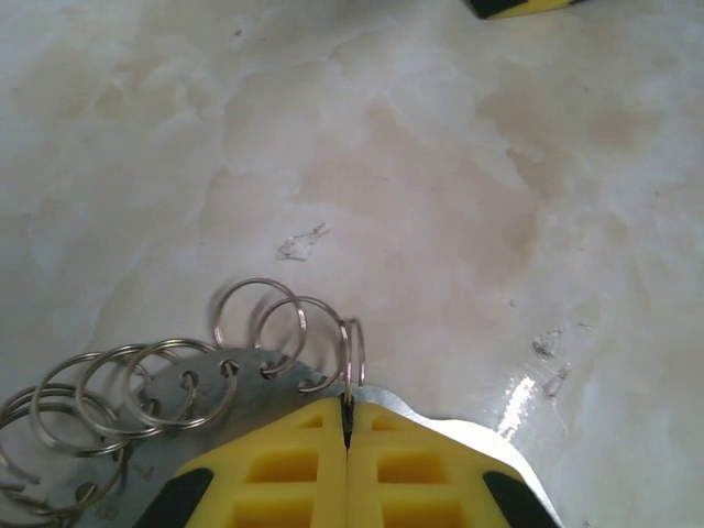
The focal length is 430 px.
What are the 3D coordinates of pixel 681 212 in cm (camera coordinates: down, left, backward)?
(-1.8, -11.0, -14.0)

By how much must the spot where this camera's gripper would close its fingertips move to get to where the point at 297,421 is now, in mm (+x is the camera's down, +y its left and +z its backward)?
(-6, 10, 13)

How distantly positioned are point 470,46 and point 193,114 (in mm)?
96

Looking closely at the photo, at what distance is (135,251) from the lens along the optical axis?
10.8 cm

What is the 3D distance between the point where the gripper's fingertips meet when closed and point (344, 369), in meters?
0.02

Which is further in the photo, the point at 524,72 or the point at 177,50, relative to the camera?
the point at 524,72

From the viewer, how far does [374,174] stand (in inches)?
4.95

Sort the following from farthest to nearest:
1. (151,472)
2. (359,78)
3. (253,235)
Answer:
(359,78) → (253,235) → (151,472)

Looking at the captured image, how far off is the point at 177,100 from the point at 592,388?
5.52 inches

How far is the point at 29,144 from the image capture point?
11.2 centimetres

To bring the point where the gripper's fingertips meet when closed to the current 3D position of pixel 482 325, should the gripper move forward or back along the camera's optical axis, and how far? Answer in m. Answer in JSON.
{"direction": "forward", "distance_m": 0.023}

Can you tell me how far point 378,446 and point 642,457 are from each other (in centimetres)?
8.5

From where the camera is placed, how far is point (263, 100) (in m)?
0.13

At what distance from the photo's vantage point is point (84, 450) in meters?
0.09

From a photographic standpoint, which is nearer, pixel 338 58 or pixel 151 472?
pixel 151 472

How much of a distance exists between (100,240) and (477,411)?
104mm

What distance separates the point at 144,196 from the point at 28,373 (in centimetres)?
4.9

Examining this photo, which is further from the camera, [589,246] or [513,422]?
[589,246]

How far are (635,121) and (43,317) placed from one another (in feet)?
0.62

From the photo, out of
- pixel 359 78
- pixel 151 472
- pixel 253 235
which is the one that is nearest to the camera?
pixel 151 472

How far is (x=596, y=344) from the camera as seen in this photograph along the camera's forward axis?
120 millimetres

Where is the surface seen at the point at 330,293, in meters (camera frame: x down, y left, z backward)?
(0.007, 0.004, -0.112)

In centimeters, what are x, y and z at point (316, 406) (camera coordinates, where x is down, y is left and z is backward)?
(2.8, 0.6, -8.7)

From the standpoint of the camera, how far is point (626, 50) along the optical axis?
0.16 m

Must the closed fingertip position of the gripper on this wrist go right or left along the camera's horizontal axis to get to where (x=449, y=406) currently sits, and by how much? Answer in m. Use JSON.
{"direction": "right", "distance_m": 0.025}

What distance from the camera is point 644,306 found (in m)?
0.13

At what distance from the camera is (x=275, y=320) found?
0.11m
